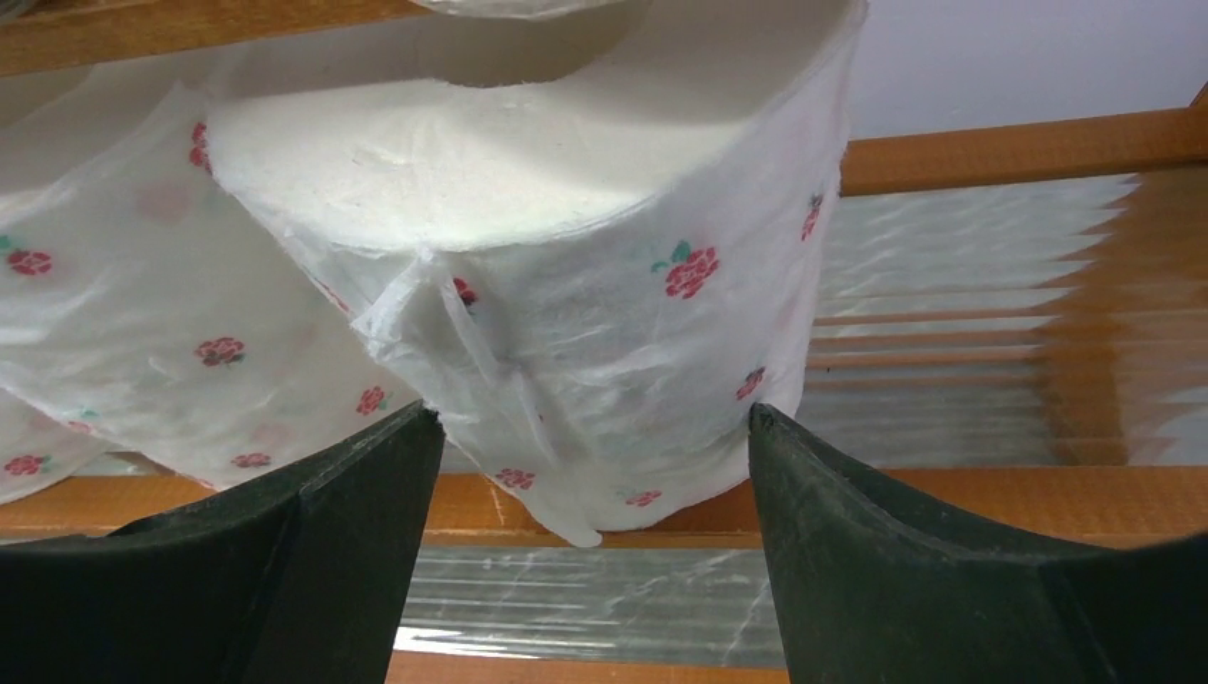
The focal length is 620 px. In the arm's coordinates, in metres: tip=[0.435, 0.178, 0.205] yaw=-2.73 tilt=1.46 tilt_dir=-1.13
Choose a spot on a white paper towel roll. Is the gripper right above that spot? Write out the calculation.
White paper towel roll: pixel (560, 228)
Spot straight below the gripper: (591, 416)
Error right in the picture ≈ 0.015 m (measured in the arm's xy plane; from this camera angle, the point appears left of the landing spot)
Error up in the picture ≈ -0.013 m (measured in the arm's xy plane; from this camera angle, the point appears above the landing spot)
Picture right, in the arm's axes = (cos(yaw), sin(yaw)) = (cos(-2.73), sin(-2.73)) = (-0.916, -0.400)
Picture up, in the arm's axes = (-sin(yaw), cos(yaw)) = (0.400, -0.916)
Move = error right * picture right + error up * picture up = 0.015 * (-0.916, -0.400) + (-0.013) * (0.400, -0.916) = (-0.019, 0.006) m
New position = tip + move = (0.435, 0.178) + (-0.019, 0.006) = (0.416, 0.184) m
Distance to move = sqrt((-0.019)^2 + 0.006^2) = 0.01992 m
Lined up (within 0.02 m)? 0.01992 < 0.02, so yes
